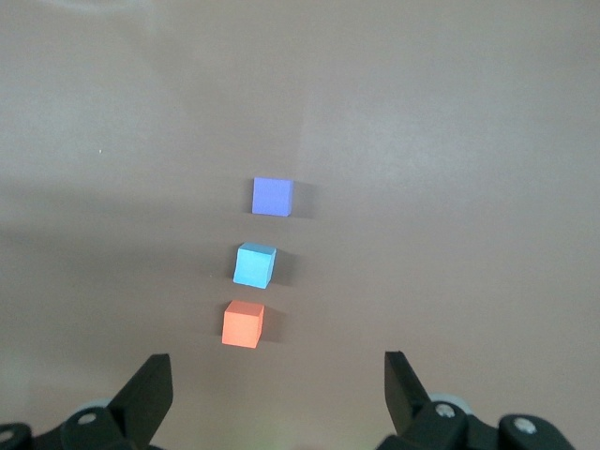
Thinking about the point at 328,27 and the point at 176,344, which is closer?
the point at 328,27

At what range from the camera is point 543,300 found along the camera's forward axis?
647mm

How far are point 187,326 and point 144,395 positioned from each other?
0.632 meters

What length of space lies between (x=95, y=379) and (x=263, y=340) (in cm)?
37.2

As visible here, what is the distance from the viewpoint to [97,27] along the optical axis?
64.1 centimetres

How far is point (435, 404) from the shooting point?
111mm

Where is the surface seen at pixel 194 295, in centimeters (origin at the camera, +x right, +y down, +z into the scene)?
(-21.0, 13.5, 70.5)

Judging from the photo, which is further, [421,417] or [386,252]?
[386,252]

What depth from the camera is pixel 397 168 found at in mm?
634

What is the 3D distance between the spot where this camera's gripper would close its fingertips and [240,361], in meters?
0.603

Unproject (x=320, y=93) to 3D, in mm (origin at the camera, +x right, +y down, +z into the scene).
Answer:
(31, -230, 625)

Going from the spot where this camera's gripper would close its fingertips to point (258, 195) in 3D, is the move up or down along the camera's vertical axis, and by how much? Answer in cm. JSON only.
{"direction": "up", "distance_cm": 11.1}

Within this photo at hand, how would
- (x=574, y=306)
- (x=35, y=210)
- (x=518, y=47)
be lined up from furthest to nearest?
(x=35, y=210), (x=574, y=306), (x=518, y=47)

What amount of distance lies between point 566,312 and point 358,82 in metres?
0.553

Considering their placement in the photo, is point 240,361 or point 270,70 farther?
point 240,361

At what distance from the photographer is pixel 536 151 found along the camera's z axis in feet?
2.001

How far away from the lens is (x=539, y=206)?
623 millimetres

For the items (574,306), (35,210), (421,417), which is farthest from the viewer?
(35,210)

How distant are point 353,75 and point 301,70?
0.296 ft

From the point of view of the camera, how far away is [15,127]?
0.682 meters

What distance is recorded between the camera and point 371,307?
67.8 centimetres

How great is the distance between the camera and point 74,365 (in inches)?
29.46

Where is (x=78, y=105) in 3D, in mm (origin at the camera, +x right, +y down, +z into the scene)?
(-415, -224, 665)

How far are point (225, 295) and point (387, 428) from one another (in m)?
0.414

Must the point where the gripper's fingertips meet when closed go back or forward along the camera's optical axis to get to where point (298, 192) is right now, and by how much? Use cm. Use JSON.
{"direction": "forward", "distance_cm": 49.3}

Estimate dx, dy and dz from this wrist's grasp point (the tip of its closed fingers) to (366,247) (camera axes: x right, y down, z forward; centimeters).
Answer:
(12.7, -2.2, 49.8)

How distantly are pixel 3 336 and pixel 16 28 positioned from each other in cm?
60.6
